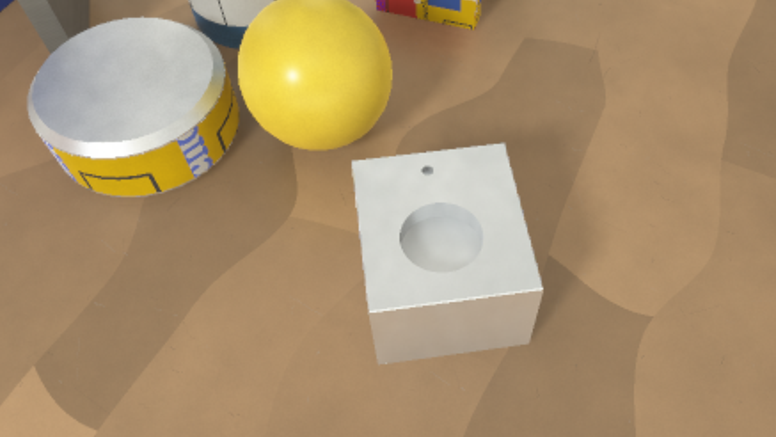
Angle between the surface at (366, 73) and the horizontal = 63°
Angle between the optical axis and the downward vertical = 36°
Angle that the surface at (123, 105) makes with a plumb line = 90°
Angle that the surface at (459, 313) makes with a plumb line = 0°
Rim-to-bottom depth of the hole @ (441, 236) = 0.9 centimetres
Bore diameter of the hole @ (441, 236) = 3.0 centimetres
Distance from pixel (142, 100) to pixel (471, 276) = 16.5 centimetres
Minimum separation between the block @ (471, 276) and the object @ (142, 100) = 7.5 centimetres
